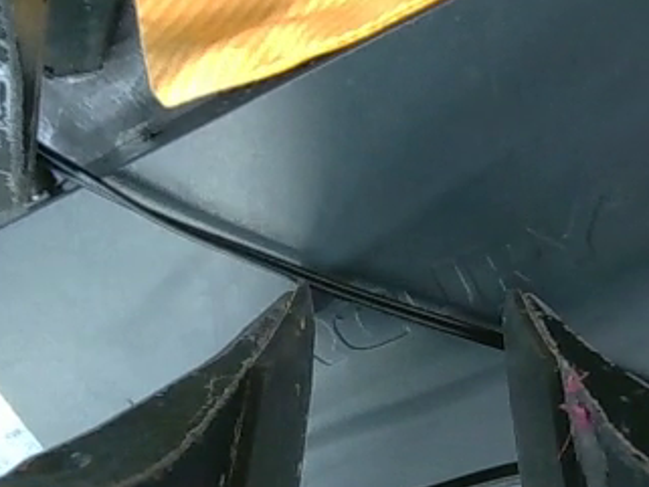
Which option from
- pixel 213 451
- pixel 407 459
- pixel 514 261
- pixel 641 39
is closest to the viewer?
pixel 213 451

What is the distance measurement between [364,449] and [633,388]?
0.085m

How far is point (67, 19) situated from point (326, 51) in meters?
0.048

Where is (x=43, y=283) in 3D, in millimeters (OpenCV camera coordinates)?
(-55, 8, 163)

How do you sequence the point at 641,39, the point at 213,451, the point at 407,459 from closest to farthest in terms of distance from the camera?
the point at 213,451
the point at 641,39
the point at 407,459

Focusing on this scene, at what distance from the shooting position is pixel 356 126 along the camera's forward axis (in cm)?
14.0

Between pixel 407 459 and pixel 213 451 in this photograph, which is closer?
pixel 213 451

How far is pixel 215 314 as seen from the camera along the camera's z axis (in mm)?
161

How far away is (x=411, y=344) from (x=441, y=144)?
1.66 inches

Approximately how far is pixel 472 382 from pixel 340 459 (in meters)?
0.034

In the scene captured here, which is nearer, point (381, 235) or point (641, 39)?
point (641, 39)

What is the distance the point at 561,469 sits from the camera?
9.6 centimetres

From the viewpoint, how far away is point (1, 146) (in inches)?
4.95

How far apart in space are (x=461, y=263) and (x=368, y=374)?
3.1 cm

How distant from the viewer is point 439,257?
149 millimetres

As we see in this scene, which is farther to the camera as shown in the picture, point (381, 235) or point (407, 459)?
point (407, 459)

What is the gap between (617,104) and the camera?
0.132 meters

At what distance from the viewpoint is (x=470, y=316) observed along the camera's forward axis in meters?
0.153

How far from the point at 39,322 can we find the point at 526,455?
100 mm

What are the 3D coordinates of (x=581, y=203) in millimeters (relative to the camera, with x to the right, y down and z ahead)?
(47, -7, 140)

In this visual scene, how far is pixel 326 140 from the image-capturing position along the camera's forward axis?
0.467 feet

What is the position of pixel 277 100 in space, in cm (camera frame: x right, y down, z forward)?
(-0.8, -2.5, 14.0)

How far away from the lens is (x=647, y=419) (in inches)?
3.31
